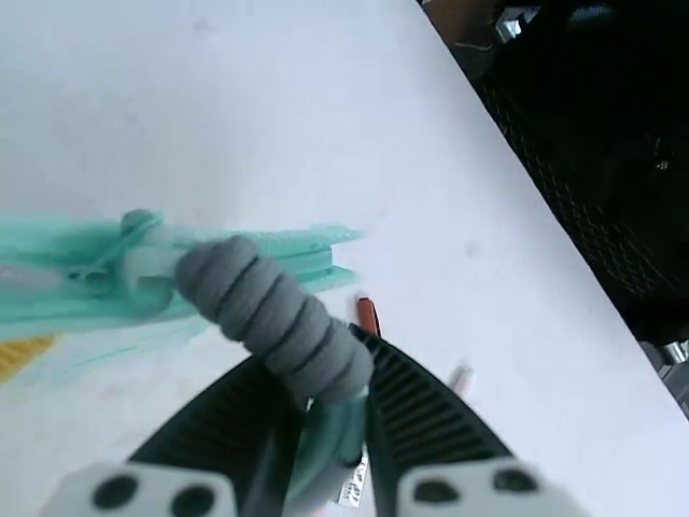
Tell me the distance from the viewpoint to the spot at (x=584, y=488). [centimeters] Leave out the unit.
38.1
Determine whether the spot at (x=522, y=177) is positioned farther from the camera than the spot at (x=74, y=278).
Yes.
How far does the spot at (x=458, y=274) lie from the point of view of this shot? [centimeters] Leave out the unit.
38.9
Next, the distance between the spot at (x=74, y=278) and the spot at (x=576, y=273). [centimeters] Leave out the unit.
41.5
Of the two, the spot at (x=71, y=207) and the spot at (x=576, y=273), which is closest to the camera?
spot at (x=71, y=207)
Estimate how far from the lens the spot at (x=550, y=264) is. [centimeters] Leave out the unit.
42.7
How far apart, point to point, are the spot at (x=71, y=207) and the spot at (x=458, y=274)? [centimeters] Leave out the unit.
27.5
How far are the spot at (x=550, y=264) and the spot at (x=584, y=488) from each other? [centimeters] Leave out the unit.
18.1
